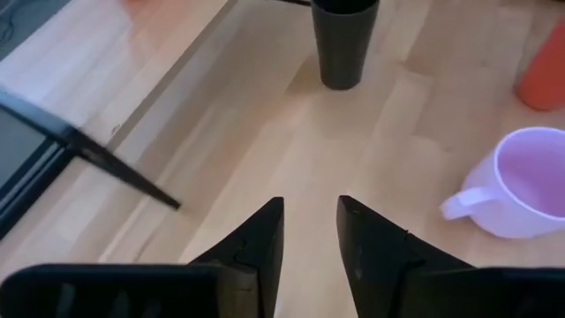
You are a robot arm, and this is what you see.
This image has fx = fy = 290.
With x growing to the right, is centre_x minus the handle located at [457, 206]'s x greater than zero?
no
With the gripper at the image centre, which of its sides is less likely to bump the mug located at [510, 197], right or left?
left
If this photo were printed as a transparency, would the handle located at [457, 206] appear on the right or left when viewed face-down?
left
